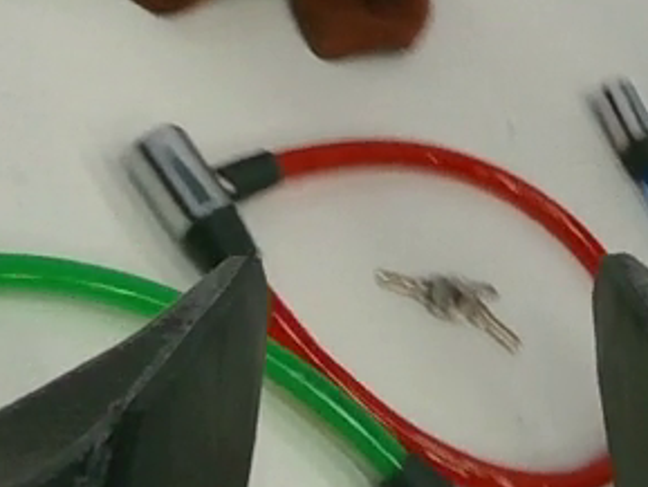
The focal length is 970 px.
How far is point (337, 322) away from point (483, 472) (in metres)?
0.08

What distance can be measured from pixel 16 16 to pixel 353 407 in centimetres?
20.7

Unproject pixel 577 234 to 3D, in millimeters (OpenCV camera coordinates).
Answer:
(126, -5, 471)

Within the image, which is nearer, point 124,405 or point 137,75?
point 124,405

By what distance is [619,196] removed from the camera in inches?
20.50

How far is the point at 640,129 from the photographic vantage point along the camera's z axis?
531 millimetres

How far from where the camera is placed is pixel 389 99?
0.48 metres

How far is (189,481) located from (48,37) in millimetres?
330

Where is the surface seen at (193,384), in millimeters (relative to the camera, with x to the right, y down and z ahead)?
(-13, 15, 108)

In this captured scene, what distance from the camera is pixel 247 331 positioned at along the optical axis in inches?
5.33

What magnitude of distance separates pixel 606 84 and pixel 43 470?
0.52 m

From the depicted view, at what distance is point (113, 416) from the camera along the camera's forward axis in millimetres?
90

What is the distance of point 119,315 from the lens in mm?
343

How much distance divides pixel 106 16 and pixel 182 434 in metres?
0.35

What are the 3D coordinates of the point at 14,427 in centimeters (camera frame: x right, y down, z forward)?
(-2.7, 1.6, 9.0)

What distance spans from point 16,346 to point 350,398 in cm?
11.1

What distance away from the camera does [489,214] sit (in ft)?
1.52

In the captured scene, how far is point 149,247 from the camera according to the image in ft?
1.20

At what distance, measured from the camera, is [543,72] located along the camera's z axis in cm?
55.7
